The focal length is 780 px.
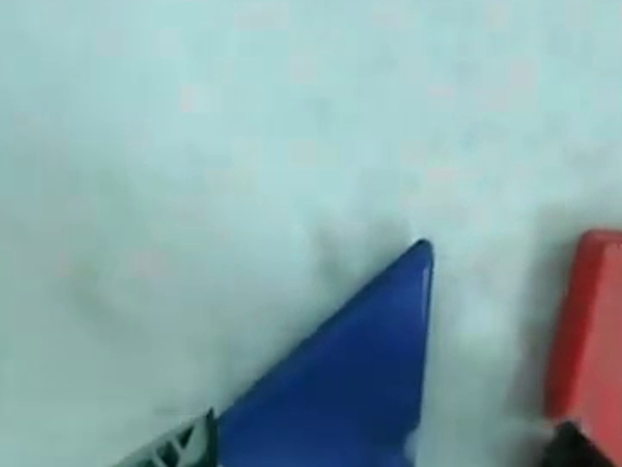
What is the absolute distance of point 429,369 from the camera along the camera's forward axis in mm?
126

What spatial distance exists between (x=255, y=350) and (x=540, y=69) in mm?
59

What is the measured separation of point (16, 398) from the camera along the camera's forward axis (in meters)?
0.12

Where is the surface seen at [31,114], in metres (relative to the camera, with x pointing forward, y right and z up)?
(0.113, -0.040, 0.017)

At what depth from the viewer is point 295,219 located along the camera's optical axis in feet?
0.39

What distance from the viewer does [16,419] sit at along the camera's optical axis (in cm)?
12.5

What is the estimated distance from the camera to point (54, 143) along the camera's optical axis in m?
0.11

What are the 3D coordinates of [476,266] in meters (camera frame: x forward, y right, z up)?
(0.122, 0.025, -0.005)

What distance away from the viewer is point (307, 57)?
0.370ft

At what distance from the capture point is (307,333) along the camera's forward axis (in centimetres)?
12.3

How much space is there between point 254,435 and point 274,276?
25 millimetres

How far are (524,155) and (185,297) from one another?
5.5cm

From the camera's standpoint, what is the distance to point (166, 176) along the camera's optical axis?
0.12 metres

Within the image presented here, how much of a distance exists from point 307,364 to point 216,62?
4.6cm

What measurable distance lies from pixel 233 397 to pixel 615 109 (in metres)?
0.07

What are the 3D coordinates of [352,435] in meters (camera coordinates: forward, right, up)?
(0.120, 0.007, -0.031)

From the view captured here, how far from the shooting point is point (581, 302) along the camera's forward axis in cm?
12.0
